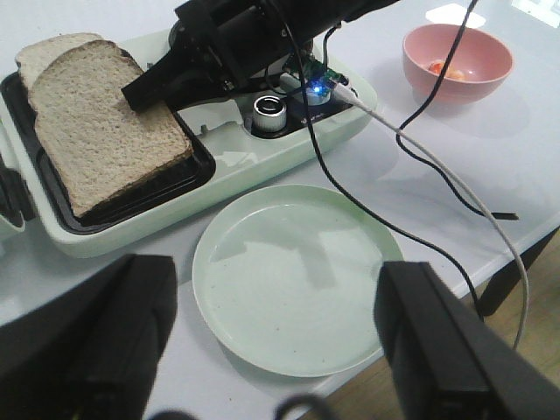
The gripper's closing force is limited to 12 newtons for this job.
Depth reading at the surface at (221, 365)? (in centimeters) A rough figure will do. Leave out the unit.
Answer: 33
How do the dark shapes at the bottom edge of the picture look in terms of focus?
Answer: Blurry and out of focus
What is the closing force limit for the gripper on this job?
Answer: The closing force limit is 12 newtons.
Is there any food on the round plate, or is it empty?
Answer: The round plate is empty.
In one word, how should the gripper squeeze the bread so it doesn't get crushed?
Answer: Gently
Please report the distance between the lens and the pale green plate near (297, 280). (in centimeters) A rough figure will do. Leave out the unit.
Answer: 38
